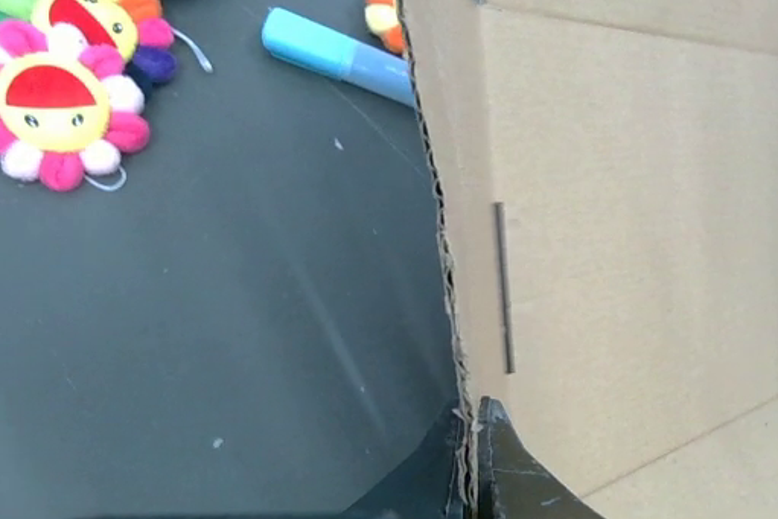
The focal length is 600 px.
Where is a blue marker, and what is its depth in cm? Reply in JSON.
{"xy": [296, 40], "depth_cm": 29.8}
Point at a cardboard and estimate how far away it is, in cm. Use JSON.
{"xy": [596, 181], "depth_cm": 20.2}
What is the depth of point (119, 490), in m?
0.219
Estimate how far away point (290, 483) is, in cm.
24.0
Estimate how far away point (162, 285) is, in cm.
25.0
